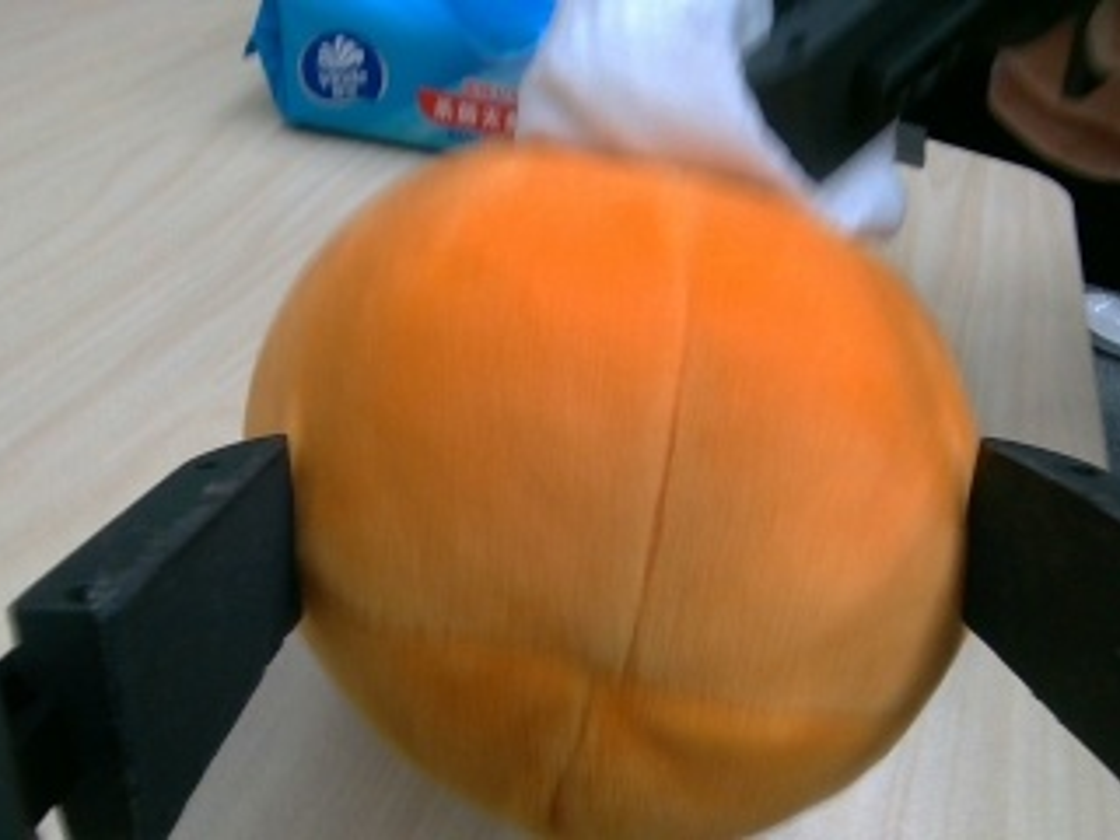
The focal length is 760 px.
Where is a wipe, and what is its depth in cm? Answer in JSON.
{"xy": [635, 89], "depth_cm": 10.1}
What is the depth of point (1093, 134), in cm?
17.2
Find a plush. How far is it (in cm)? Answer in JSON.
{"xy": [607, 390], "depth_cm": 7.4}
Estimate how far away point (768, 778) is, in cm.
8.8
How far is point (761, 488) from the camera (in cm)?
7.5
